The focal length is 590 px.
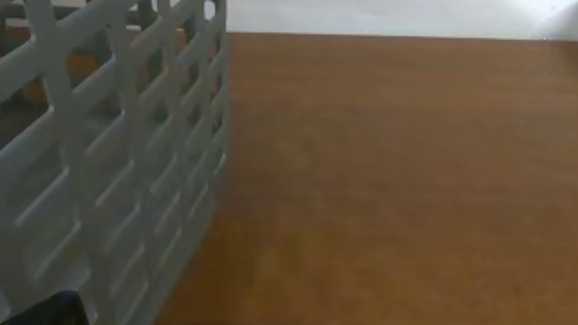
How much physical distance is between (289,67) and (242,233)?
233mm

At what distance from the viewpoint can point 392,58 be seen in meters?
0.571

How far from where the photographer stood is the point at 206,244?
0.375 meters

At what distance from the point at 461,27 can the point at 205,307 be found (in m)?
0.419

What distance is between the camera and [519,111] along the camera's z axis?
472 mm

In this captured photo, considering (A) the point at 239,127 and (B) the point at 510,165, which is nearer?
(B) the point at 510,165

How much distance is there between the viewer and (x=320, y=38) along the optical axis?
620 millimetres

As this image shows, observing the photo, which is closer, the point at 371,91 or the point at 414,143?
the point at 414,143

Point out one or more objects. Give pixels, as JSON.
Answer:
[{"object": "large grey mesh basket", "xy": [76, 58]}]

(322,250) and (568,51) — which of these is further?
(568,51)

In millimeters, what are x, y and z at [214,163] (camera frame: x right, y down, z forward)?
(-41, 0, 343)

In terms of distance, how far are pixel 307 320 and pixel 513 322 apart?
0.356ft

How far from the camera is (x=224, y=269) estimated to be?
1.168ft

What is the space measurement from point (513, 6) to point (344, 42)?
183 mm

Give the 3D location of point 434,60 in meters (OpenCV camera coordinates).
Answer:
(0.144, -0.100, 0.561)

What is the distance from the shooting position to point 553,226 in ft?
1.168

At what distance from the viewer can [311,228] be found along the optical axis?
1.240ft

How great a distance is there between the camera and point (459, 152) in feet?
1.411
